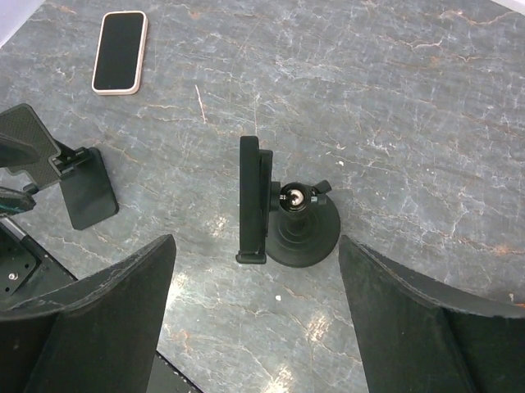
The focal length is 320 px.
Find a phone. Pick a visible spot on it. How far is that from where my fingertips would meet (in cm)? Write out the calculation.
Where the fingertips would meet: pixel (256, 242), depth: about 14.9 cm
Phone: pixel (119, 51), depth: about 52.0 cm
Ahead = object depth - fingertip depth = 52.0 - 14.9 = 37.1 cm
Right of the fingertips: about -23.0 cm
Down from the fingertips: about -26.0 cm
Total distance = sqrt(ahead^2 + right^2 + down^2) = sqrt(37.1^2 + (-23.0)^2 + (-26.0)^2) = 50.8 cm
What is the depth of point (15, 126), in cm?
36.5
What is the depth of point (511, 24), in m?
0.47
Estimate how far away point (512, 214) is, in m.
0.41
